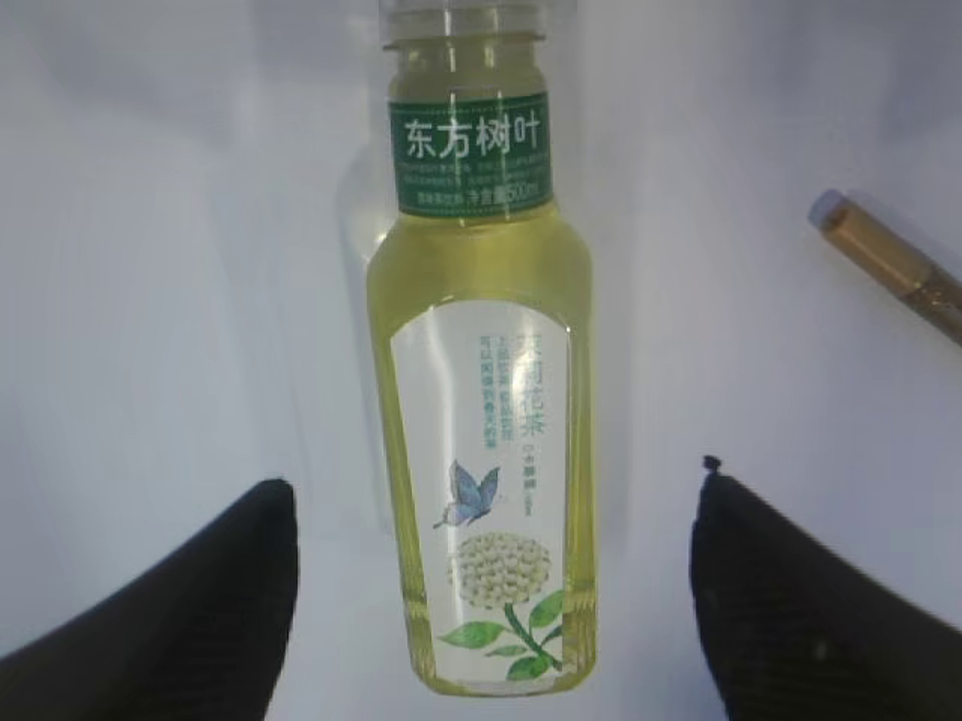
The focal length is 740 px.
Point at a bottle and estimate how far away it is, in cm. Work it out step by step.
Location: (478, 277)
Opposite edges: (372, 348), (592, 345)
Size in the image = √((592 - 372)² + (348 - 345)²) = 220 px
Physical size ≈ 5.7 cm
Distance = focal length × physical size / size in the image = 740 × 5.7 / 220 = 19.2 cm
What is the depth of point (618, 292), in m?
0.239
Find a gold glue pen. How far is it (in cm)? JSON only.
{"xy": [887, 256], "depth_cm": 22.4}
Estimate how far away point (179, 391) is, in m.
0.253
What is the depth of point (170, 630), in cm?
7.7
